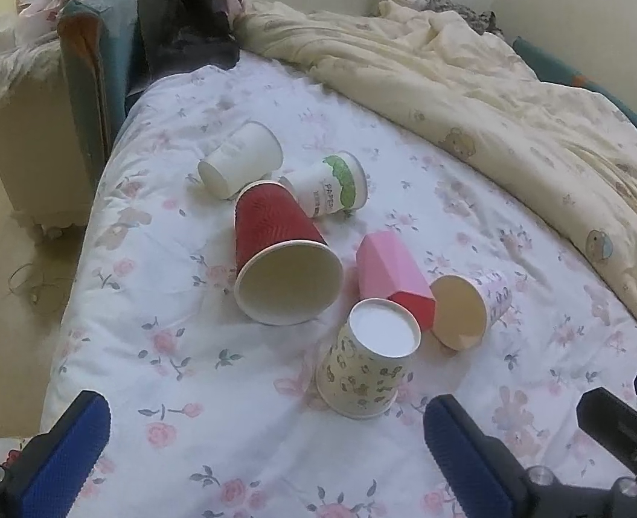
Quick one: the spot at pixel column 349, row 70 or the spot at pixel column 285, row 266, which is farther out from the camera?
the spot at pixel column 349, row 70
camera to the spot at pixel column 314, row 23 distance pls
32.8 in
What distance is the spot at pixel column 552, row 447 from the camera at?
10.5 in
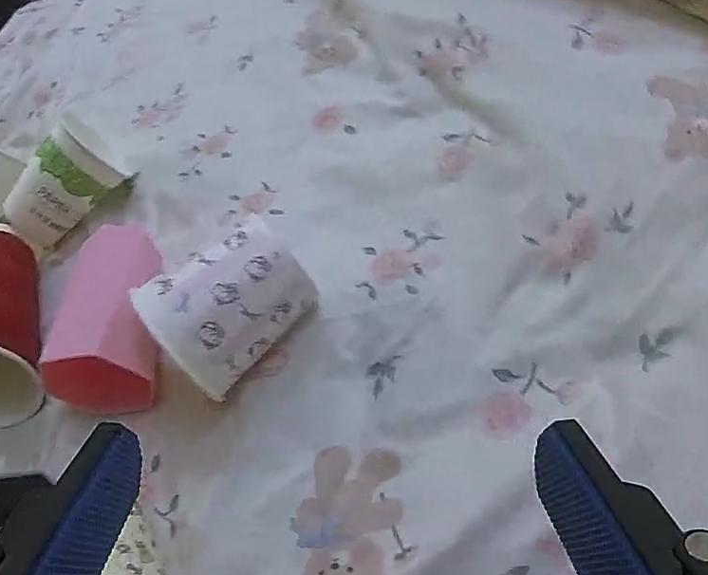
Quick one: the spot at pixel column 112, row 516 or the spot at pixel column 214, row 295, which is farther out from the camera?
the spot at pixel column 214, row 295
camera to the spot at pixel column 263, row 472 distance pls
10.6 in
What distance is the spot at pixel column 25, row 81 from the camera at?
21.3 in
